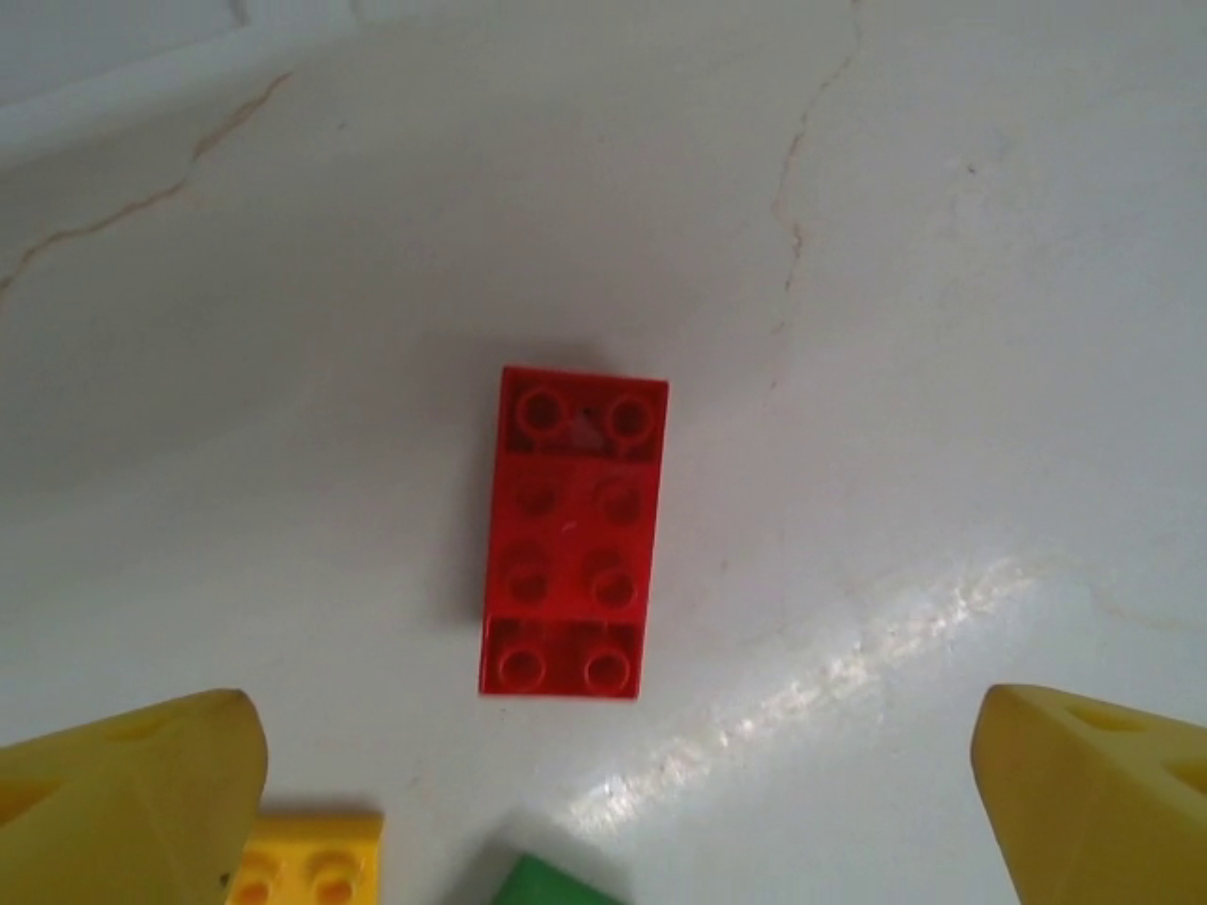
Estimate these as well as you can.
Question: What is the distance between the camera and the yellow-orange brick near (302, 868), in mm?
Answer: It's about 150mm away.

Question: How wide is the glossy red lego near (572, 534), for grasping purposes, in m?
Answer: Around 0.03m across.

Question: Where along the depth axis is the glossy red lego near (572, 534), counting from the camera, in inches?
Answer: 6in.

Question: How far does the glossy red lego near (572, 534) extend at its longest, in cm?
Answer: Approximately 6cm.

